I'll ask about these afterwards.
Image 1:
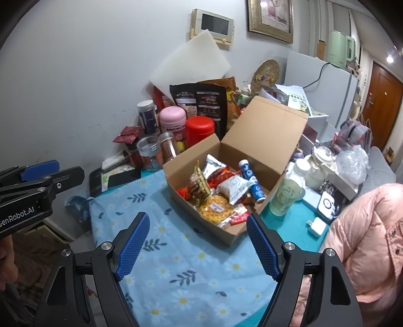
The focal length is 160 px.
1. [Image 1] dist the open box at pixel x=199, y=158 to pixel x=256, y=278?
It comes to 379 millimetres.
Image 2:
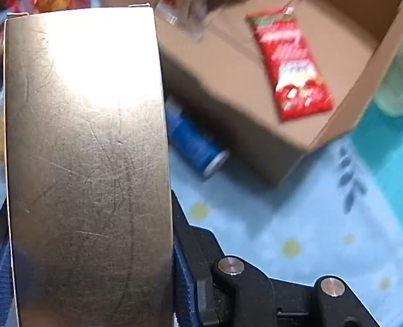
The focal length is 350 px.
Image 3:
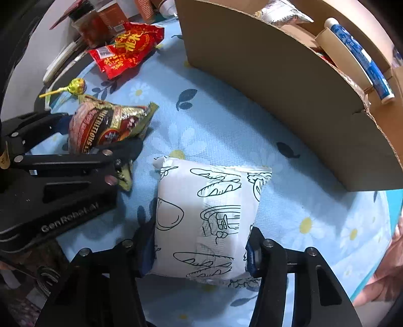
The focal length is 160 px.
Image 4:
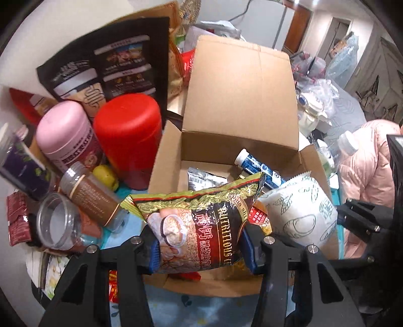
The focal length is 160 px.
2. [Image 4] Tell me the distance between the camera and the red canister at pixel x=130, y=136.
That's 170 millimetres.
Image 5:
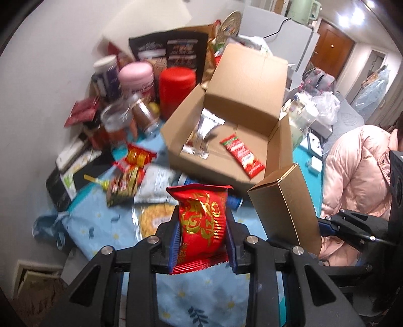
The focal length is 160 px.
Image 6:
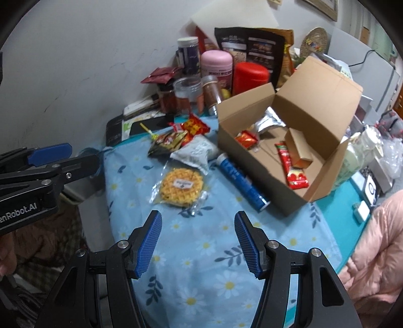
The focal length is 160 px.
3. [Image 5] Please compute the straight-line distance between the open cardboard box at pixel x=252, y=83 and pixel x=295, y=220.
Best guess: 429 millimetres.
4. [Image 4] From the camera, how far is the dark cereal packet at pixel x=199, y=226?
79 millimetres.
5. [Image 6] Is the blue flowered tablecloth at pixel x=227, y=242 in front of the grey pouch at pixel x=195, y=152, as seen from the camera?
yes
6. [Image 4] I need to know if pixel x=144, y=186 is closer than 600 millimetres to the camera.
yes
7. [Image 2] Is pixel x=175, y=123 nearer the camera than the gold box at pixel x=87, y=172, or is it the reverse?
It looks like the gold box at pixel x=87, y=172 is nearer.
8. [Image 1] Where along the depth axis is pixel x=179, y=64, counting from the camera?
Approximately 516 millimetres.
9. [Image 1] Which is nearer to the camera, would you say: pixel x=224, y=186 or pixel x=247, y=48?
Pixel x=224, y=186 is the nearer one.
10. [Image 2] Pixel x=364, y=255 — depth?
It's about 294 millimetres away.
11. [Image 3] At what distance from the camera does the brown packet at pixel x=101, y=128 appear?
98 millimetres from the camera.
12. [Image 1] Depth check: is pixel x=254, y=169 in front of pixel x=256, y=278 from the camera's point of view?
no
